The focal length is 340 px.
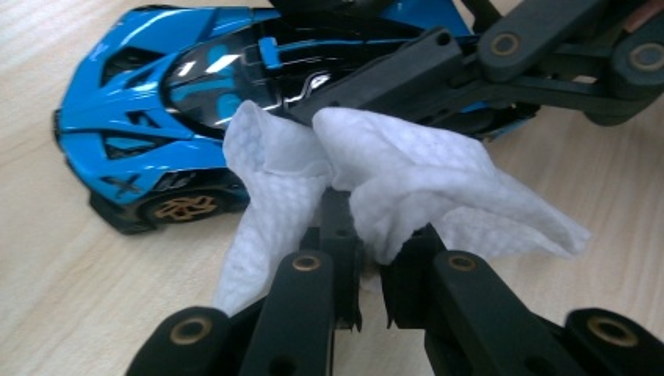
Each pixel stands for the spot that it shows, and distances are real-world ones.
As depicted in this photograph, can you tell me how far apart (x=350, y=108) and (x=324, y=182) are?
0.74 inches

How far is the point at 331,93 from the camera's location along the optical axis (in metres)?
0.072

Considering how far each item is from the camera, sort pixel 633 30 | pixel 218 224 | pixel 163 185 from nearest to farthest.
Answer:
pixel 633 30
pixel 163 185
pixel 218 224

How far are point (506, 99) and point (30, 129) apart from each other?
141 millimetres

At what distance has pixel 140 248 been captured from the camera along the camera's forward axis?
0.102 meters

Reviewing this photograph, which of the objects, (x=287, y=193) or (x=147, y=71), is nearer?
(x=287, y=193)

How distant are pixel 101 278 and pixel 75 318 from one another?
0.038 feet

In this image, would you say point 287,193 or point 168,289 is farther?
point 168,289

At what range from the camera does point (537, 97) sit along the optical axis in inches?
2.73

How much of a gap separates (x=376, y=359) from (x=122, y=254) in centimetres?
8.2

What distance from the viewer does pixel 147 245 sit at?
0.103m

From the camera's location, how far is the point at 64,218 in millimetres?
102

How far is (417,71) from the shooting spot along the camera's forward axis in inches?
2.68

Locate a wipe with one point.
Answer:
(392, 179)

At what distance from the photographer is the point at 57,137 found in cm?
9.5

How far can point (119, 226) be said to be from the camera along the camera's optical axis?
0.097 meters

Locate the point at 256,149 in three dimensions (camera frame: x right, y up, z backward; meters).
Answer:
(-0.017, 0.008, -0.075)

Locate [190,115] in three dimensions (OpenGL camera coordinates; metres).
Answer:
(-0.041, 0.021, -0.096)
